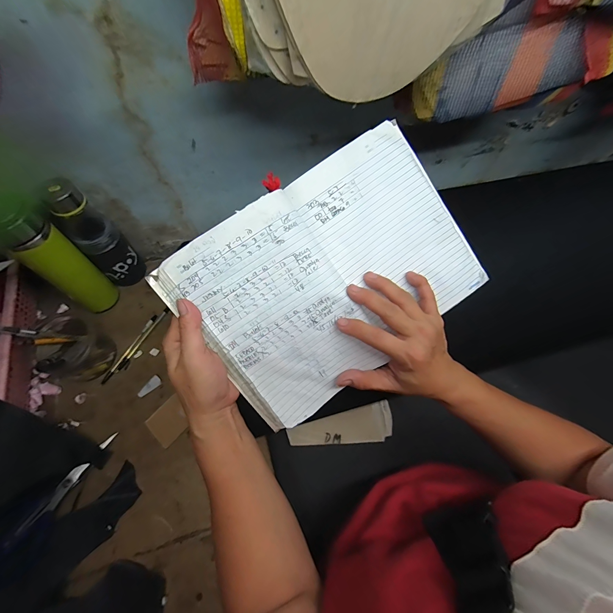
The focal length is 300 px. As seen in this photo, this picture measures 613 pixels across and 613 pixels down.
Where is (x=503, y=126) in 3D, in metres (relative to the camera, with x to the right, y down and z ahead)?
(0.394, -0.361, 0.600)

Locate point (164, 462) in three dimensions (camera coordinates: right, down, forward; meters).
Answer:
(-0.218, 0.240, 0.461)

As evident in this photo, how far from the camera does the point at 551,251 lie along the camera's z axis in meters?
0.753

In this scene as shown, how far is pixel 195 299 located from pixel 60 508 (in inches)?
15.84

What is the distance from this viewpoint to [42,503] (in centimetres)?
40.3

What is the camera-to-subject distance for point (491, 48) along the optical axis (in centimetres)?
31.6

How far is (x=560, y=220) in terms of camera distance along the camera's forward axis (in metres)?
0.707

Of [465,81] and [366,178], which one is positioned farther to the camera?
[465,81]

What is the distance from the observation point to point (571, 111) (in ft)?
1.964

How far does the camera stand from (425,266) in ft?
1.043

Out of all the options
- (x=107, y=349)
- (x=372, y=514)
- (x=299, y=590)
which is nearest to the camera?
(x=299, y=590)

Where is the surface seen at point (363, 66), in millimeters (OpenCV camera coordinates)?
(49, -209, 260)

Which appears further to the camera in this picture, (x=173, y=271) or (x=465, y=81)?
(x=465, y=81)

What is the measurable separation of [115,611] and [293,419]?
369 millimetres

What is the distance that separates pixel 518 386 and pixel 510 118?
509 millimetres

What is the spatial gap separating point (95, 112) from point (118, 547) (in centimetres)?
57.3

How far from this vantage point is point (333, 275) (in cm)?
28.9

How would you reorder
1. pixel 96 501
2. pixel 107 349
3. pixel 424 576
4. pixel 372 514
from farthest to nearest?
pixel 107 349, pixel 96 501, pixel 372 514, pixel 424 576

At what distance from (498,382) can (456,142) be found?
473 mm

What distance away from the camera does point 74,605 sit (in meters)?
0.375

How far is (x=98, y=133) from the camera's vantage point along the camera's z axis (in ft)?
1.293

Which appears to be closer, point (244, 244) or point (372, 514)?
point (244, 244)
